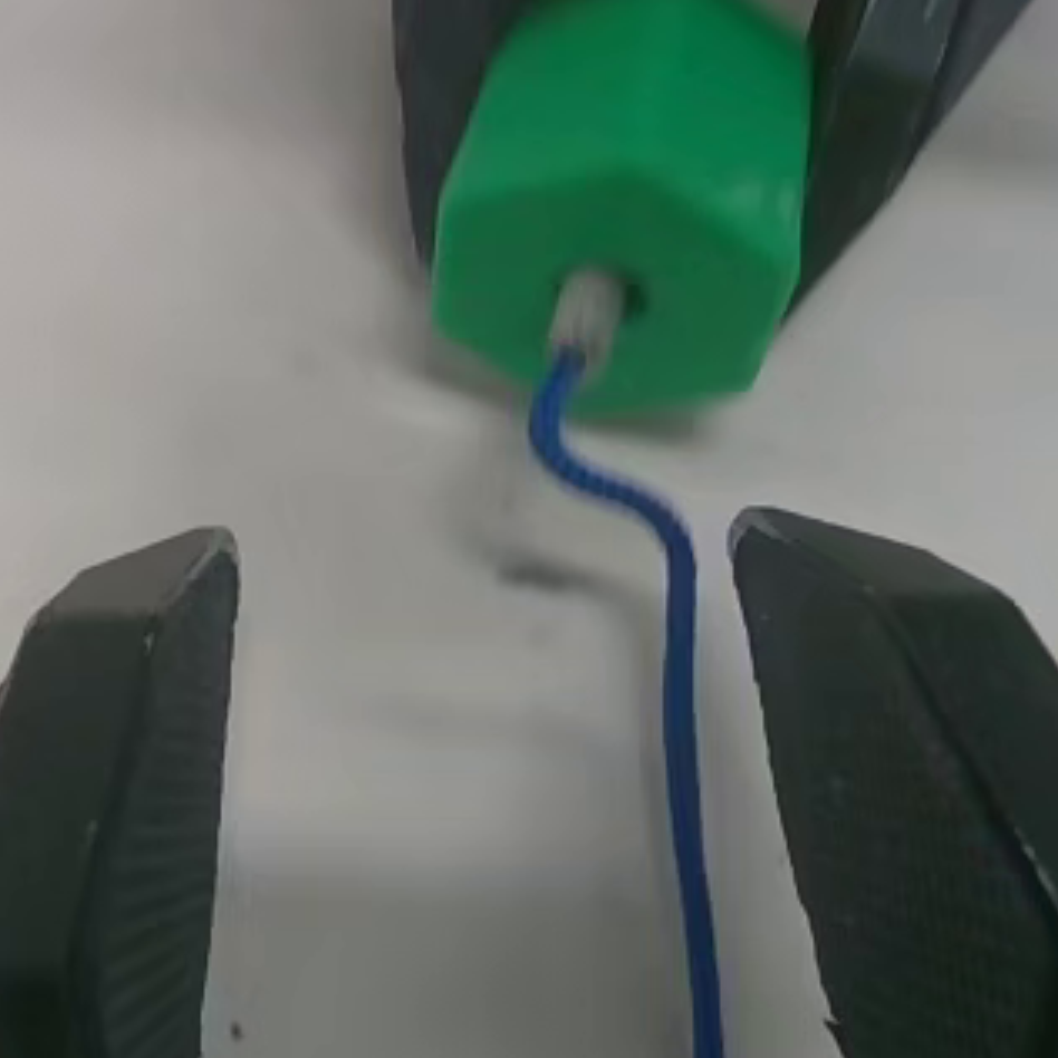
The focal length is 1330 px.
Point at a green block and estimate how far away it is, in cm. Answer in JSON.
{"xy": [614, 239], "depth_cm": 10.3}
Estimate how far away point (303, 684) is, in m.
0.11
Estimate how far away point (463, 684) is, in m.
0.11
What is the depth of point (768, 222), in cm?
10.1
